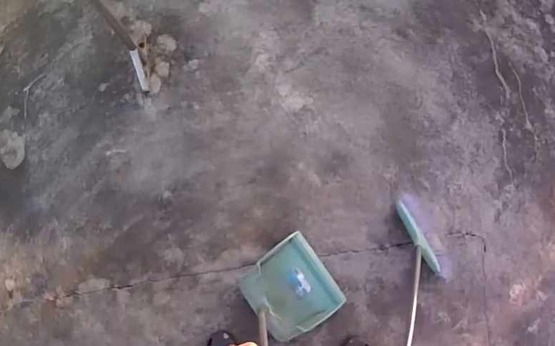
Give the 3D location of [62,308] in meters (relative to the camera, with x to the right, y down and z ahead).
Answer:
(-0.668, 0.398, 1.187)

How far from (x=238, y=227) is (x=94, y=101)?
62.5 centimetres

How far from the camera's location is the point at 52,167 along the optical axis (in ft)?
4.217

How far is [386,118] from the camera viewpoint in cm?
128.3

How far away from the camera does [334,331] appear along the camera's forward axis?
1.145 metres

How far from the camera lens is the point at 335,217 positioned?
125.4 cm

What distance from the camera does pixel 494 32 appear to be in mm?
1315

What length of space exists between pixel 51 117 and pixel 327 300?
1066mm

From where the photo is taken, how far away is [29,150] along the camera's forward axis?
4.249 feet

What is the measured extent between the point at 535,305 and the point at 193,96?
4.050ft

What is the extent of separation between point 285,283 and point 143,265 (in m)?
0.423

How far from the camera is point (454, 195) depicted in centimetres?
123.2

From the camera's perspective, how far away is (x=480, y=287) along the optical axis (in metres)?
1.168

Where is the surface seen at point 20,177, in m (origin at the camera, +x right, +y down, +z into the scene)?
(-0.847, -0.023, 1.277)

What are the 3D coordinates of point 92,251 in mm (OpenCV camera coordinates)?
(-562, 223, 1229)

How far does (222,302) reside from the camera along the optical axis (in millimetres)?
1191
